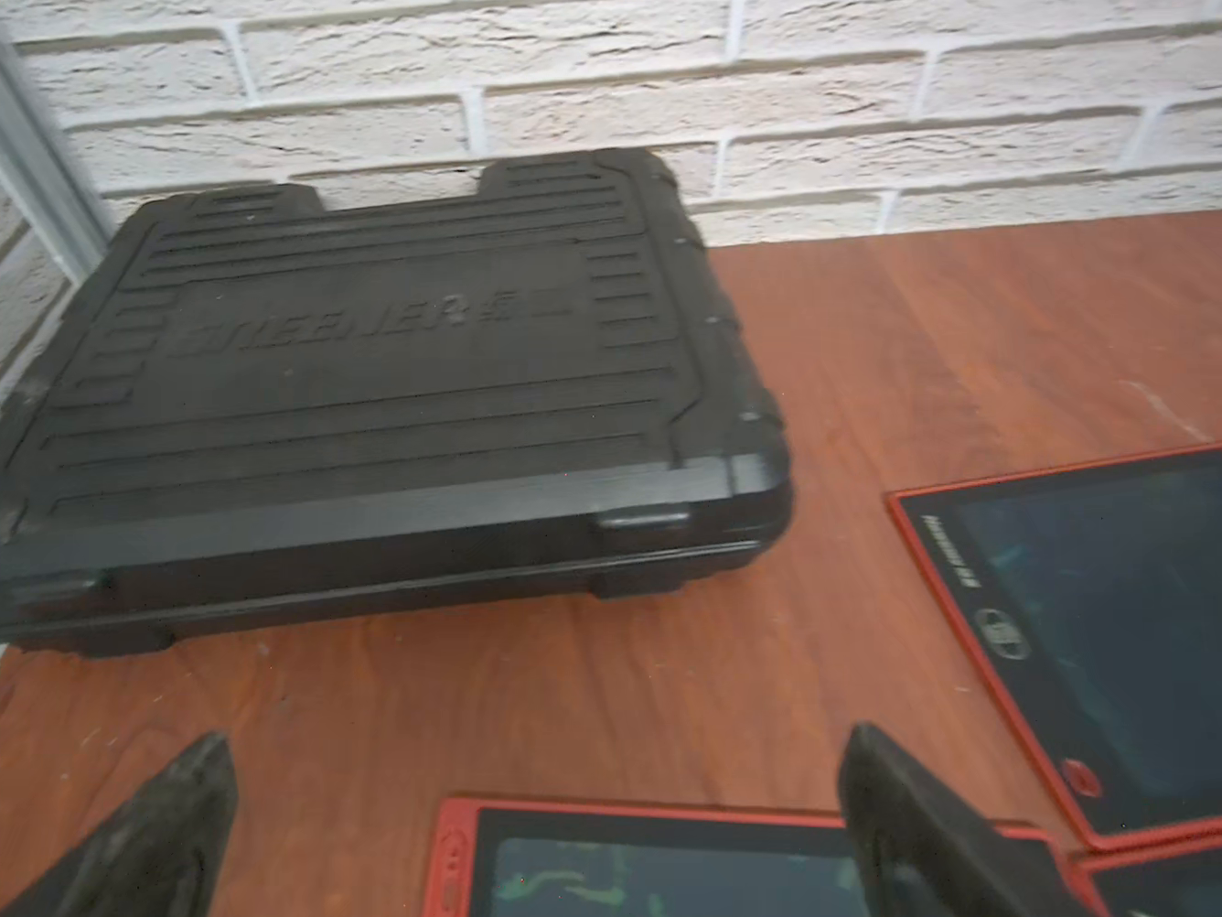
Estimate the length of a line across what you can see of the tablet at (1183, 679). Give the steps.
Actual size ≈ 16.1 cm
Edges: (1150, 456), (1207, 831)
Size in the image = sqrt((1207 - 1150)^2 + (831 - 456)^2) = 379 px
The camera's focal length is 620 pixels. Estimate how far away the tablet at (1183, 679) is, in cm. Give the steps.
Depth = focal length * actual size / size in the image = 620 * 16.1 / 379 = 26.3 cm
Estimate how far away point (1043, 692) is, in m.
0.244
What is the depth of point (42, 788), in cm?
25.7
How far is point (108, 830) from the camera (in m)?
0.073
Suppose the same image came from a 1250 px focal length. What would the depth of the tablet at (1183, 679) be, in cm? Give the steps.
Depth = focal length * actual size / size in the image = 1250 * 16.1 / 379 = 53.1 cm
